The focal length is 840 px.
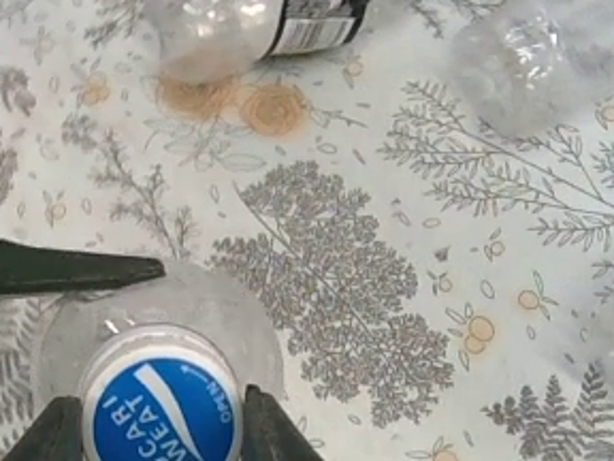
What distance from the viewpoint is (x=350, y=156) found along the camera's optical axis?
40.5 centimetres

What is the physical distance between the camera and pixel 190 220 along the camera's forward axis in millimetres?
395

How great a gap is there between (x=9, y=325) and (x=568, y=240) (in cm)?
25.5

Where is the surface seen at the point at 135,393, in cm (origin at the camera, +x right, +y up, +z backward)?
(-2.9, -2.8, -13.9)

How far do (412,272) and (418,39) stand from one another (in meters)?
0.118

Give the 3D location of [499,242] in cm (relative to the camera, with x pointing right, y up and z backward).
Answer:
(8.4, -0.6, -38.9)

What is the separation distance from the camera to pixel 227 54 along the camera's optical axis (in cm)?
38.9

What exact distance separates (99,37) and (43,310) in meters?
0.147

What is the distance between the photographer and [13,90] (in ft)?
1.386

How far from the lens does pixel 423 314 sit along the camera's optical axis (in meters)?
0.377

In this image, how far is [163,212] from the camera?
1.302 ft

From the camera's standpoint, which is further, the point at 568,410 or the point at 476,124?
the point at 476,124

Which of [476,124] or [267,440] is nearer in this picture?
[267,440]

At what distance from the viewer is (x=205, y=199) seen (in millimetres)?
398

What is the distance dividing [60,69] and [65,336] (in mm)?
276

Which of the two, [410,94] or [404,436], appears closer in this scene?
[404,436]

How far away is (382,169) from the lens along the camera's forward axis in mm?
402

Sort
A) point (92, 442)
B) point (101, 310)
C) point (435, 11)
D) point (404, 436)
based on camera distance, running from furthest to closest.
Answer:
point (435, 11), point (404, 436), point (101, 310), point (92, 442)

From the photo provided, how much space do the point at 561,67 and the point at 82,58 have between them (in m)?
0.227

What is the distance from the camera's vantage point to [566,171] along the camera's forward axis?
1.313 ft

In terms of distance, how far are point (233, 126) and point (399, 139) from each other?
0.079 metres

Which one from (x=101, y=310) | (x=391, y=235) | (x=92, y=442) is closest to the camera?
(x=92, y=442)

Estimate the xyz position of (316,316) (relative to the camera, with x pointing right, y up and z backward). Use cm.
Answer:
(0.4, -3.9, -37.8)
